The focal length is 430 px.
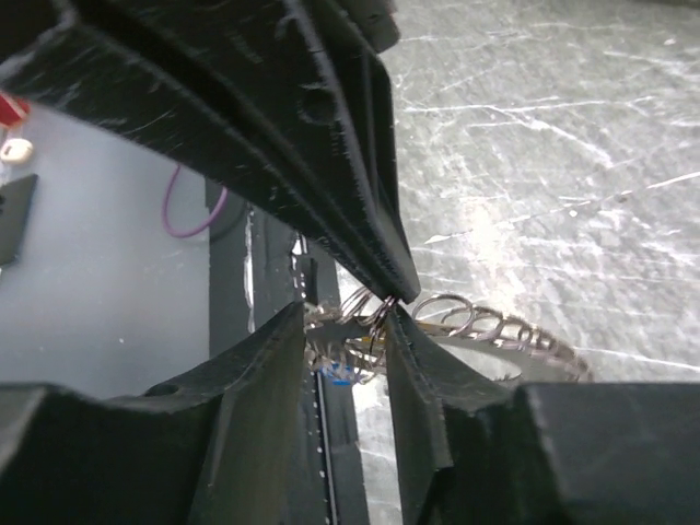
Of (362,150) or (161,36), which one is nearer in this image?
(161,36)

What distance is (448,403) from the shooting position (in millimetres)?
66

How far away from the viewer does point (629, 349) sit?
0.370m

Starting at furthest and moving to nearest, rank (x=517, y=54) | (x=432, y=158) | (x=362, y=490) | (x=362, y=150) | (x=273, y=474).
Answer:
(x=517, y=54) > (x=432, y=158) > (x=362, y=490) > (x=362, y=150) > (x=273, y=474)

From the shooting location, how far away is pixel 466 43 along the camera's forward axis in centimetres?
57.9

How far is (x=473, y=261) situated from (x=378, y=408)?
0.173m

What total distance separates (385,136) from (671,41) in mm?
542

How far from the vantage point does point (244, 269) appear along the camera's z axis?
50.6cm

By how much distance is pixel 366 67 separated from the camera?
0.126m

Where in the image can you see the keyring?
[492, 327]

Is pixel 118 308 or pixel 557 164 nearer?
pixel 557 164

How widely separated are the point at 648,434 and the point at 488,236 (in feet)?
1.428

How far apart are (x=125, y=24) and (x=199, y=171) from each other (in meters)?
0.036

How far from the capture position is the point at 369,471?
15.04 inches

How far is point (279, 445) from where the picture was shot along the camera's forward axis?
109 mm

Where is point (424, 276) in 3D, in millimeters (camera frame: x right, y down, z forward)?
(70, 16, 448)

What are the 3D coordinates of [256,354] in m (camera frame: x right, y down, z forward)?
(-0.023, 0.021, 0.097)

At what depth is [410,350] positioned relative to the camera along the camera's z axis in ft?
0.329
